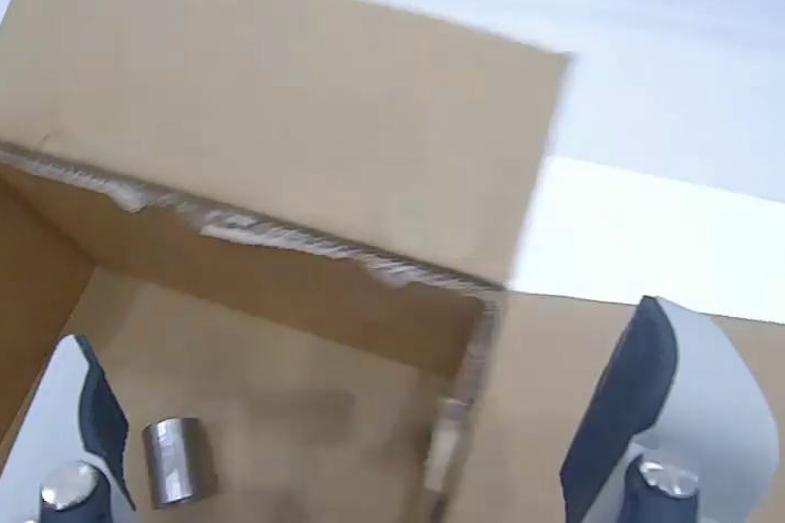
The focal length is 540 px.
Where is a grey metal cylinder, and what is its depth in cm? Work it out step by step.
Location: (177, 445)
Edges: (172, 418), (186, 502)
Apparent size = sqrt((186 - 172)^2 + (502 - 418)^2) = 85 px
Actual size ≈ 5.2 cm
Distance = focal length * actual size / apparent size = 540 * 5.2 / 85 = 33.0 cm
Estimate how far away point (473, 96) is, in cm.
25.4
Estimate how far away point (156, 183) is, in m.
0.262
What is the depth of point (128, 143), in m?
0.266
